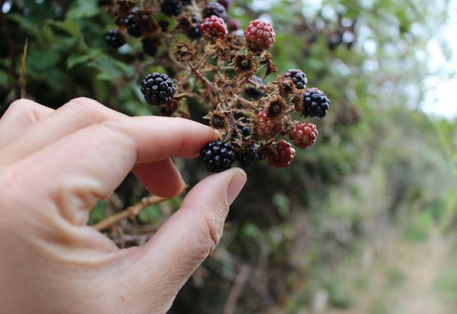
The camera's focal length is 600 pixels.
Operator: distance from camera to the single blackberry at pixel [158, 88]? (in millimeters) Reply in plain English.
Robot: 295 millimeters.
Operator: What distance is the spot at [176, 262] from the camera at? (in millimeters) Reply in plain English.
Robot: It's roughly 285 millimeters from the lens.
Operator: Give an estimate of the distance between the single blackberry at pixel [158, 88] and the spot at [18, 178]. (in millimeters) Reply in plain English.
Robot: The distance is about 82 millimeters.
